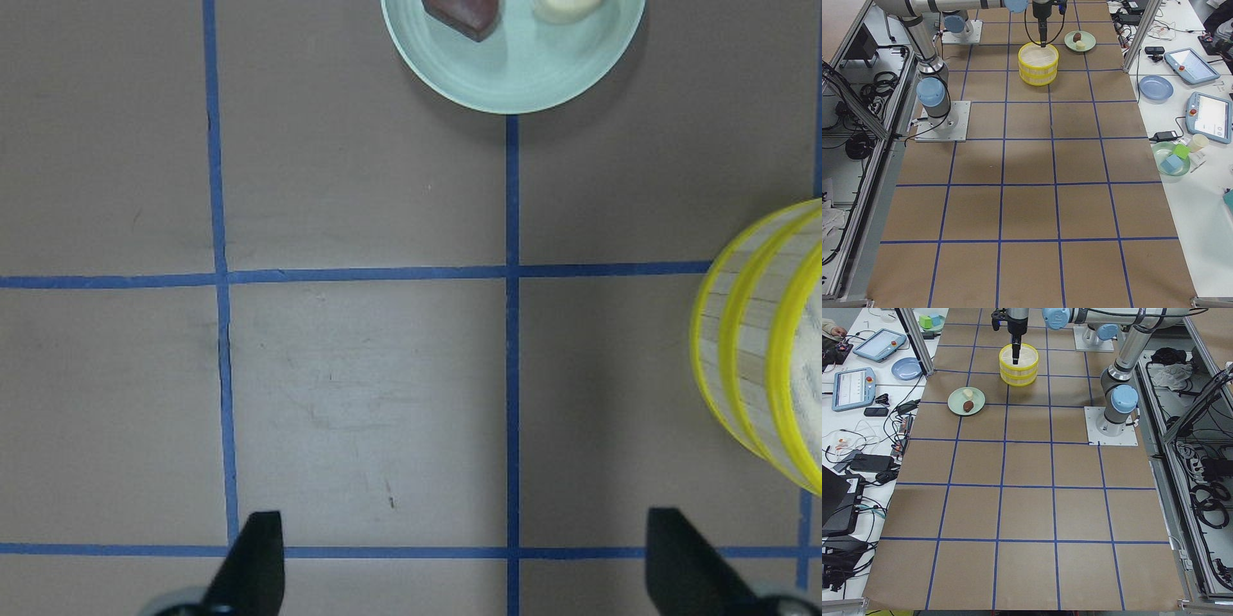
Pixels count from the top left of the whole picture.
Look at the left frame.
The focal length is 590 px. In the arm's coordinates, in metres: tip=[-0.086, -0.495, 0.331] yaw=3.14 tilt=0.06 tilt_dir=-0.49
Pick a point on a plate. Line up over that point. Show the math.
Plate: at (514, 71)
Spot straight below the gripper: (452, 348)
Offset right in the image ≈ 0.050 m
Offset up in the image ≈ 0.221 m
Image right, in the arm's axes = (cos(yaw), sin(yaw)) = (cos(3.14), sin(3.14)) = (-1.000, 0.002)
Image up, in the arm's axes = (-sin(yaw), cos(yaw)) = (-0.002, -1.000)
Move = offset right * image right + offset up * image up = 0.050 * (-1.000, 0.002) + 0.221 * (-0.002, -1.000) = (-0.050, -0.221) m
New position = tip + move = (-0.086, -0.495) + (-0.050, -0.221) = (-0.136, -0.716) m
Length of the move = sqrt((-0.050)^2 + (-0.221)^2) = 0.227 m
Already lined up (within 0.02 m)? 0.227 >= 0.02, so no
